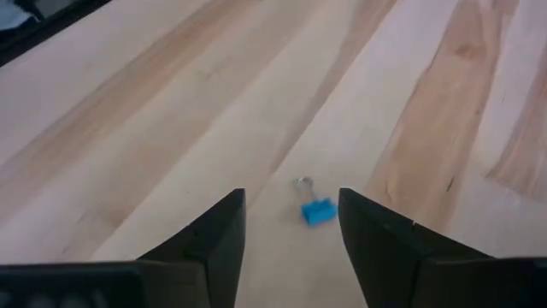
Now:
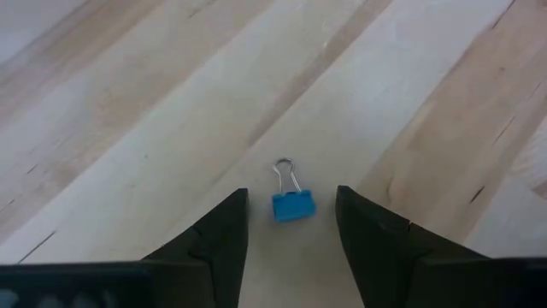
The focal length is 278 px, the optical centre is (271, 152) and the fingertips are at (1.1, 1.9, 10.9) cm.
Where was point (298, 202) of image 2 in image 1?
[322, 208]
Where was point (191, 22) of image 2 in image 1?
[208, 83]
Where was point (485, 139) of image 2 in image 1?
[445, 145]
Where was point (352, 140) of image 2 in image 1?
[351, 157]
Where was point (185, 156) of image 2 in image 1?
[223, 186]
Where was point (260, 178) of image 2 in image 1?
[287, 194]
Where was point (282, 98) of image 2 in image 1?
[291, 133]
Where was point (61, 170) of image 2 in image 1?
[112, 213]
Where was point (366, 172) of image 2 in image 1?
[367, 178]
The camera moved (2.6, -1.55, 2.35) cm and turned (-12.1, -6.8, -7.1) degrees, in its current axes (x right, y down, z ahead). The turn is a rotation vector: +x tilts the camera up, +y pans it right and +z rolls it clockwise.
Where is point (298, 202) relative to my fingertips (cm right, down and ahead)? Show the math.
Same point in image 1: (322, 208)
Lens distortion: small
With the camera's turn undone = (322, 208) rotated by (12.1, 6.8, 7.1) degrees = (352, 157)
Disparity in x = 352 − 298 = 54 px
Pixels from centre = 352 − 271 = 81 px
Depth = (focal length × move right − pixels from centre × move ahead) / disparity = (278 × 2.6 − 81 × 2.35) / 54 = (722.8 − 190.35) / 54 = 532.45 / 54 = 9.9 cm
Right of the camera = (x − centre x) × depth / focal length = (298 − 271) × 9.9 / 278 = 1.0 cm
Down from the camera = (y − centre y) × depth / focal length = (202 − 152) × 9.9 / 278 = 1.8 cm
From the fingertips = (right, down, depth) − fingertips = (1.0, 1.8, 9.9) − (1.1, 1.9, 10.9) = (-0.1, -0.1, -1.0) cm
If I closed now, would that point be between the fingertips? yes
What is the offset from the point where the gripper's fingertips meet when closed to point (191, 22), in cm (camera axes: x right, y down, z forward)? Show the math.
Same point in image 1: (208, 83)
Lens distortion: small
With the camera's turn undone = (208, 83) rotated by (12.1, 6.8, 7.1) degrees = (252, 12)
Disparity in x = 252 − 191 = 61 px
Pixels from centre = 252 − 271 = -19 px
Depth = (focal length × move right − pixels from centre × move ahead) / disparity = (278 × 2.6 − (-19) × 2.35) / 61 = (722.8 − (-44.65)) / 61 = 767.45 / 61 = 12.6 cm
Right of the camera = (x − centre x) × depth / focal length = (191 − 271) × 12.6 / 278 = -3.6 cm
Down from the camera = (y − centre y) × depth / focal length = (22 − 152) × 12.6 / 278 = -5.9 cm
From the fingertips = (right, down, depth) − fingertips = (-3.6, -5.9, 12.6) − (1.1, 1.9, 10.9) = (-4.7, -7.8, 1.7) cm
If I closed now, would that point be between the fingertips? no
